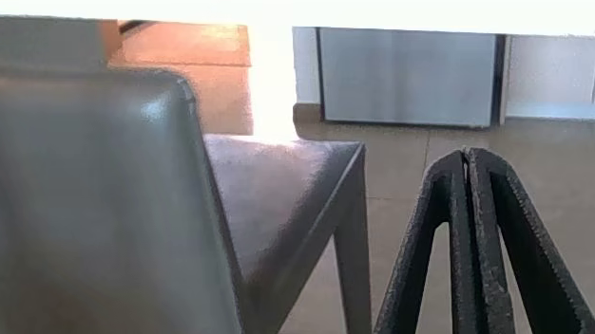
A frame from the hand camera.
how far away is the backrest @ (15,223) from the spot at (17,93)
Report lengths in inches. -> Approx. 3.7 in.
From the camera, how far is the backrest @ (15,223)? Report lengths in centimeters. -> Approx. 44.0 cm.
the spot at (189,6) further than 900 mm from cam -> No.
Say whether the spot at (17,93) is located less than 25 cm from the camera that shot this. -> No.
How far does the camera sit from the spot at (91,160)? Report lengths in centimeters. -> Approx. 40.0 cm.
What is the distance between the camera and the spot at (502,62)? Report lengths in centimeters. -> Approx. 209.8 cm.
